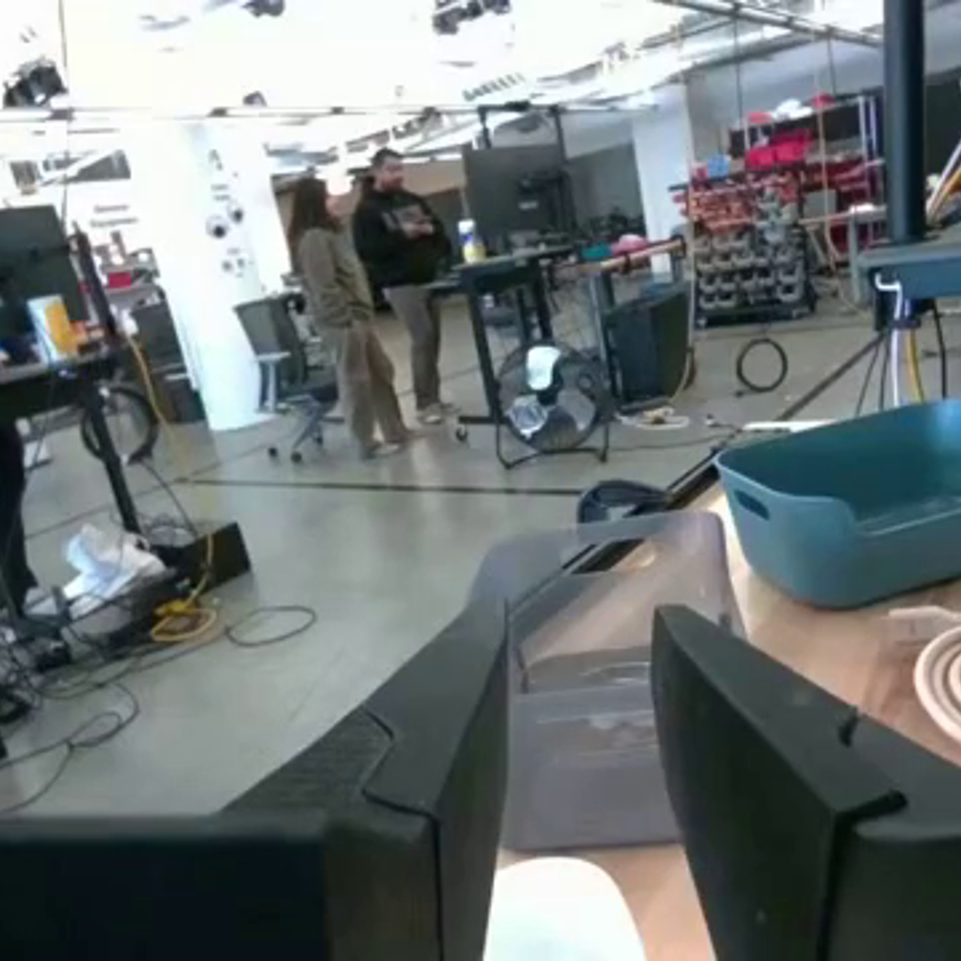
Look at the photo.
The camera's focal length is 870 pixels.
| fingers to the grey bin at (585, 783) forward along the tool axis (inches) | 8.4 |
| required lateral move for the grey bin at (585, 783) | right |
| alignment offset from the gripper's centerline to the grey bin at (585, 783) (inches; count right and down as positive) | [1.0, 7.6] |
